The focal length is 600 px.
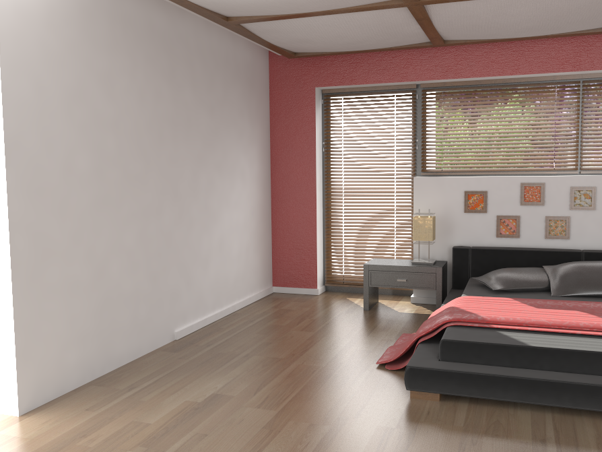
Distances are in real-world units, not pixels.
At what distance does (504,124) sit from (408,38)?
1324 millimetres

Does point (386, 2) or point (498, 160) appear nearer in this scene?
point (386, 2)

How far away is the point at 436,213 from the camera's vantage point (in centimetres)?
556

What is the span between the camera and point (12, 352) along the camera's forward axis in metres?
3.12

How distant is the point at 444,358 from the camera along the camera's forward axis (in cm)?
335

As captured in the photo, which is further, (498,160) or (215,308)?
(498,160)

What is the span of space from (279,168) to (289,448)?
380 cm

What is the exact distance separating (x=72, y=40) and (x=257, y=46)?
2.64 meters

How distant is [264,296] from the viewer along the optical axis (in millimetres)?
6064

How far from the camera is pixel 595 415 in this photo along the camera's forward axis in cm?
302

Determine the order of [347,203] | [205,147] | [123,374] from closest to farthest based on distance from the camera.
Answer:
1. [123,374]
2. [205,147]
3. [347,203]

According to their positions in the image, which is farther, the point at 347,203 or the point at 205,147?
the point at 347,203

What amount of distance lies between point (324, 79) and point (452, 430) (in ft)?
12.9

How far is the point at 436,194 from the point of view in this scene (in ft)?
18.2

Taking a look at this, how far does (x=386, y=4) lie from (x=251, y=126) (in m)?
2.12

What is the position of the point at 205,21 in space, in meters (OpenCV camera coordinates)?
(-0.78, -1.67, 4.87)

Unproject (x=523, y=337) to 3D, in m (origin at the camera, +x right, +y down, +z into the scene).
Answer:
(1.26, 0.63, 3.37)

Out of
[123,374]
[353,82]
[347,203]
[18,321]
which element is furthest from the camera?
[347,203]

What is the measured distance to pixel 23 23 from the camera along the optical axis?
311 cm

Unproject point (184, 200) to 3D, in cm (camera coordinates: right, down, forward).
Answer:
(-90, -20, 463)

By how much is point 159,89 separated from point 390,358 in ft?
8.08

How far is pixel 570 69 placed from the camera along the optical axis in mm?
5151

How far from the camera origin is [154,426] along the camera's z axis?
9.81 feet
